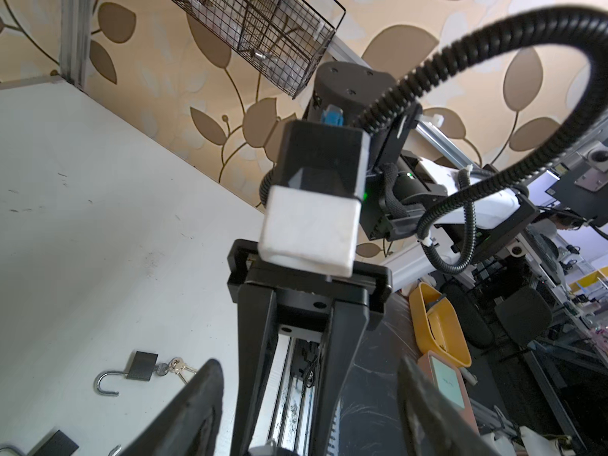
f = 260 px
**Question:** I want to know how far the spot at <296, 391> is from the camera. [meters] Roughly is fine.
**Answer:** 0.46 m

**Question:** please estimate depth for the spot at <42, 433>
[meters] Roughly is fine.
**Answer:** 0.28 m

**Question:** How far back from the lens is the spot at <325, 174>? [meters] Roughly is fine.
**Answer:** 0.08 m

